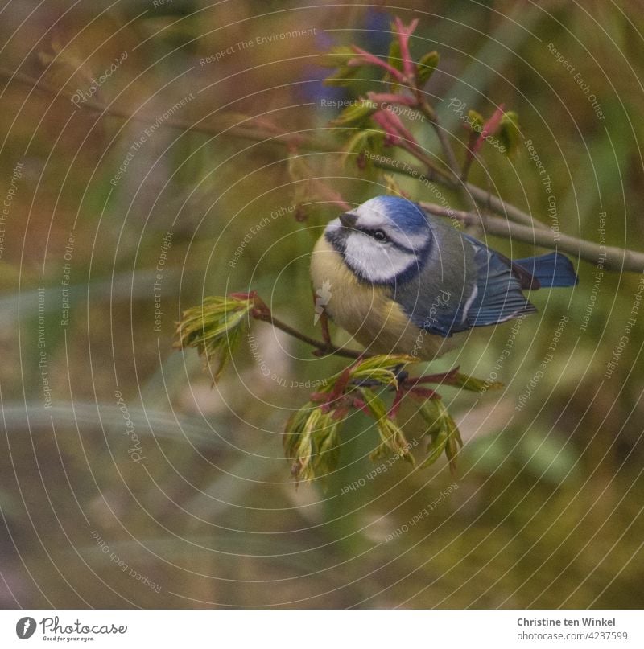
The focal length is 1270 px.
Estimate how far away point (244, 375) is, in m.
0.476
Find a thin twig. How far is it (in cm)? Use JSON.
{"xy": [308, 339], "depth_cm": 42.3}
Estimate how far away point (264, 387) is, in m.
0.477
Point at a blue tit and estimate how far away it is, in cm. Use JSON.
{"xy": [419, 278], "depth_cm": 42.5}
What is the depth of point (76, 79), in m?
0.465
